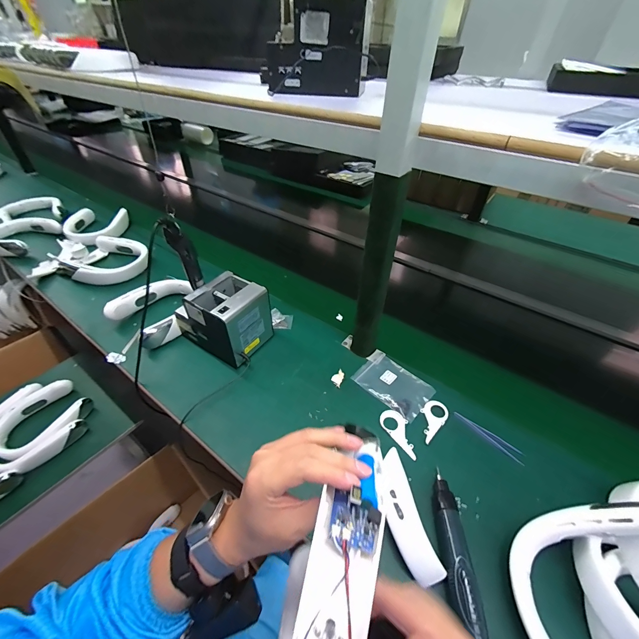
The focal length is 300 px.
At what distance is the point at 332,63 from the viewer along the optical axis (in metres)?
0.562

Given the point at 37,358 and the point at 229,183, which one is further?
the point at 229,183

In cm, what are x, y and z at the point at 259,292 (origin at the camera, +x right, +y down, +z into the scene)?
(-12.6, -5.6, 63.2)

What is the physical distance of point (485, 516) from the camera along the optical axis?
0.475 metres

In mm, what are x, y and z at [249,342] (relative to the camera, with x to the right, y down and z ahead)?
(-155, 50, 665)

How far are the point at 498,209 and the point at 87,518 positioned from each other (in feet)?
6.152

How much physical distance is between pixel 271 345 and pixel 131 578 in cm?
46.9

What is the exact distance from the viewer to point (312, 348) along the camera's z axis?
709 millimetres

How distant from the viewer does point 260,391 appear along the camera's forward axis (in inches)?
24.09

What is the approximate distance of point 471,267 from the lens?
1.507 metres

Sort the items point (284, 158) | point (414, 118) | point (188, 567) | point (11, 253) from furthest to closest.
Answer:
1. point (284, 158)
2. point (11, 253)
3. point (414, 118)
4. point (188, 567)

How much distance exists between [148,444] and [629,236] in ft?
6.656

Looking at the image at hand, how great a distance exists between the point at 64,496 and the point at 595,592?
1.449 m

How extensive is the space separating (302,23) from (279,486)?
72.4cm

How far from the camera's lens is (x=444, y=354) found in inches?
48.66

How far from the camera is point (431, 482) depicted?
1.632ft

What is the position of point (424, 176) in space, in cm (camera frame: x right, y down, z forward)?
(46.7, -63.5, 133.7)

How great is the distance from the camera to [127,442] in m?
1.191

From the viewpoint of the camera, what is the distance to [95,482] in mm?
1119

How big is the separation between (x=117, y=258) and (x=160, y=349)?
0.503 m

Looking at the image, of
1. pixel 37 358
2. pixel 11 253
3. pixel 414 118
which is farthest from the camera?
pixel 37 358

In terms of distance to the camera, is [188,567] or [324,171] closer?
[188,567]
